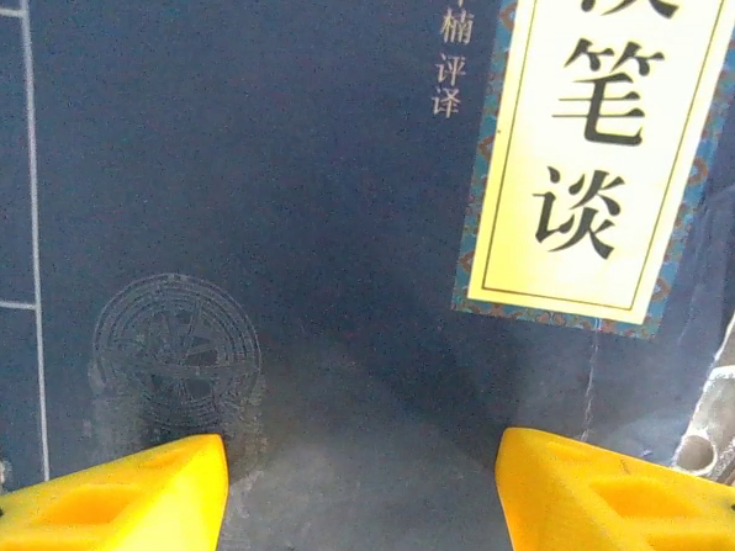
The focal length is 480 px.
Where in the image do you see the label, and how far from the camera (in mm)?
[604,138], 78 mm

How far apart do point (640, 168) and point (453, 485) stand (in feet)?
0.22

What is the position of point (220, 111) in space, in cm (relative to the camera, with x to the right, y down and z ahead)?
(-2.5, -2.7, 7.9)

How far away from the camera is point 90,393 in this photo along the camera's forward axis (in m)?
0.09

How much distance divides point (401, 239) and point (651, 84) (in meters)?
0.05

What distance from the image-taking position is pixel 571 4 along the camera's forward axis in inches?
2.89

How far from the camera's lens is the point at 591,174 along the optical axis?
80 mm

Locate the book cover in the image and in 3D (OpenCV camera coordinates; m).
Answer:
[271,200], at (-0.017, -0.013, 0.083)

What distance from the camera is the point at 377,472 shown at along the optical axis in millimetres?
94

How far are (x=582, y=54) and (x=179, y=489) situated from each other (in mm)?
91

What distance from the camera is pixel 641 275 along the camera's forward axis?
0.275ft

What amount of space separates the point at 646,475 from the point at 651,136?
0.05m

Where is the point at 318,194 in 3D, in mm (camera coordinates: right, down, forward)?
(-8, -14, 82)

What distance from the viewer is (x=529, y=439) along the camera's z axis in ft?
0.28

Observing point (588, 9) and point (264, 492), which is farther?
point (264, 492)

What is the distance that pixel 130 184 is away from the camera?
0.08m

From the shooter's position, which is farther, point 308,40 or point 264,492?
point 264,492

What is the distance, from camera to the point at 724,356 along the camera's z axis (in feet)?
0.31
